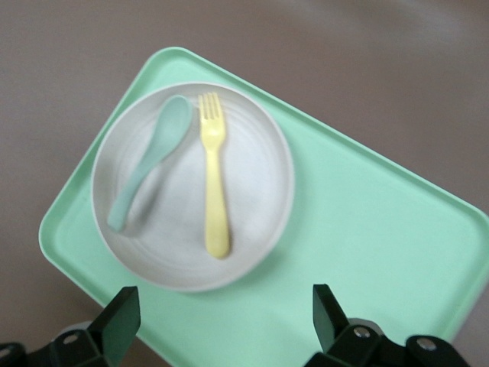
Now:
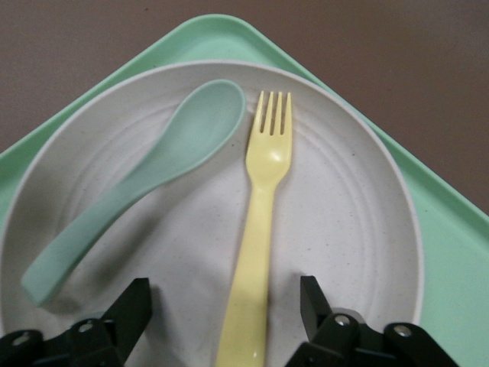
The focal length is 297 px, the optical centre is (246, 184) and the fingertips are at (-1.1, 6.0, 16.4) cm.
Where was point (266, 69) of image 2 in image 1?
[197, 83]
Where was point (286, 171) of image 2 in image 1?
[223, 138]
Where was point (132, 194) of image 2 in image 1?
[145, 171]
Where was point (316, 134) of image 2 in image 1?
[236, 111]
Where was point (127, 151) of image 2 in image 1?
[137, 148]
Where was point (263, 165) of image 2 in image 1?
[210, 138]
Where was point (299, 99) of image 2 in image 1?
[222, 94]
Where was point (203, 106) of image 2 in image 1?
[170, 113]
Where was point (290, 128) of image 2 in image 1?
[221, 112]
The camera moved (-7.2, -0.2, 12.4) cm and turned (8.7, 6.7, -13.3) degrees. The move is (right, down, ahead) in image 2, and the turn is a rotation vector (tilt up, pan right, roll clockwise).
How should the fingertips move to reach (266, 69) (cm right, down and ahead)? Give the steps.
Same point in image 1: (197, 83)
Lens distortion: small
Without the rotation = (197, 83) rotated by (-8.7, -6.7, 13.3) degrees = (183, 117)
Disparity in x = 183 - 266 = -83 px
Pixels from centre = 183 - 246 = -63 px
Depth = (focal length * move right - pixels from centre * move ahead) / disparity = (297 * (-7.2) - (-63) * 12.4) / (-83) = (-2138.4 - (-781.2)) / (-83) = -1357.2 / (-83) = 16.4 cm
Right of the camera = (x - centre x) * depth / focal length = (266 - 246) * 16.4 / 297 = 1.1 cm
Down from the camera = (y - centre y) * depth / focal length = (69 - 184) * 16.4 / 297 = -6.4 cm
Offset = (right, down, depth) - fingertips = (1.1, -6.4, 16.4) - (-1.1, 6.0, 16.4) = (2.2, -12.4, 0.0) cm
Would closing now pinch that exact spot? no
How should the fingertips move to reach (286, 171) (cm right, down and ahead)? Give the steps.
Same point in image 1: (223, 138)
Lens distortion: small
Without the rotation = (223, 138) rotated by (-8.7, -6.7, 13.3) degrees = (194, 175)
Disparity in x = 194 - 286 = -92 px
Pixels from centre = 194 - 246 = -52 px
Depth = (focal length * move right - pixels from centre * move ahead) / disparity = (297 * (-7.2) - (-52) * 12.4) / (-92) = (-2138.4 - (-644.8)) / (-92) = -1493.6 / (-92) = 16.2 cm
Right of the camera = (x - centre x) * depth / focal length = (286 - 246) * 16.2 / 297 = 2.2 cm
Down from the camera = (y - centre y) * depth / focal length = (171 - 184) * 16.2 / 297 = -0.7 cm
Offset = (right, down, depth) - fingertips = (2.2, -0.7, 16.2) - (-1.1, 6.0, 16.4) = (3.3, -6.7, -0.2) cm
Would closing now pinch that exact spot? no
